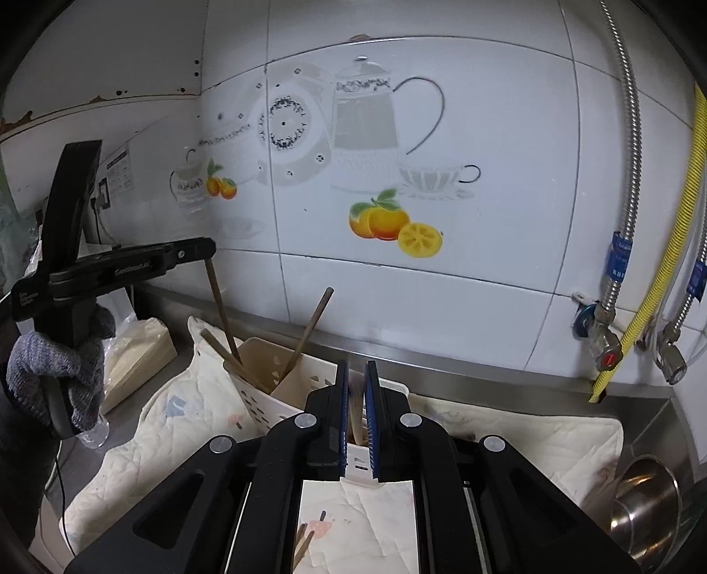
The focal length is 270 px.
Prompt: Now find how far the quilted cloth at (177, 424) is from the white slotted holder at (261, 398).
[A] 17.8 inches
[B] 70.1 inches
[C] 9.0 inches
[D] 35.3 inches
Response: C

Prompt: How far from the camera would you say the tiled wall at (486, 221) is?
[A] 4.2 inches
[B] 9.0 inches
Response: B

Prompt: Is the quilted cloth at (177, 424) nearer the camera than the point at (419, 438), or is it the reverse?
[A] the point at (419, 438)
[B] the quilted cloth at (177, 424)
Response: A

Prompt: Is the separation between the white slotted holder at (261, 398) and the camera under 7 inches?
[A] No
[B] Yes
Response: A

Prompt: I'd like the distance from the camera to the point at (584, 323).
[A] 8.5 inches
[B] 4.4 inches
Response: A

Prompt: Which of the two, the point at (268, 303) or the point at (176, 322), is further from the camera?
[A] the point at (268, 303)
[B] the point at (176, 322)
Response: B

